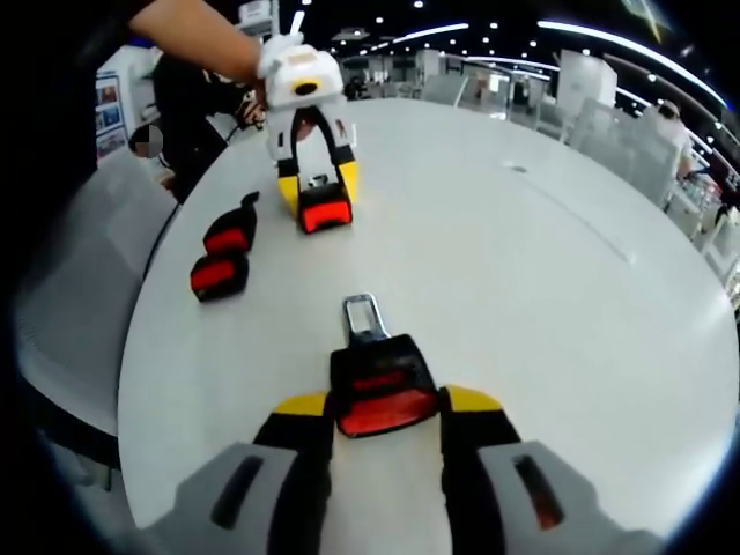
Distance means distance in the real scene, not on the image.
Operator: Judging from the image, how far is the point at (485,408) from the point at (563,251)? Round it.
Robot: It comes to 0.22 meters.
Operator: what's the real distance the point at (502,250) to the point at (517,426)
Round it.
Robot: The distance is about 0.16 meters.
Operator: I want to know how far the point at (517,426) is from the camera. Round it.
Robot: Its depth is about 0.11 meters.
